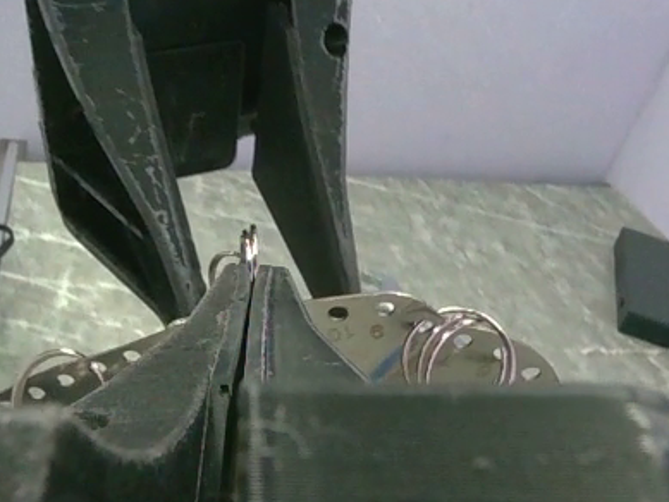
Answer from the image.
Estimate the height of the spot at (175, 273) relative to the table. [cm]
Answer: 28.4
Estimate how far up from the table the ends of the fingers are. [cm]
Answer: 30.6
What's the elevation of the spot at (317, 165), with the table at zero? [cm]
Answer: 30.5
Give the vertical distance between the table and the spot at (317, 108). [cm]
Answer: 31.7
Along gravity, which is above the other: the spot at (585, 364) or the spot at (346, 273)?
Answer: spot at (346, 273)
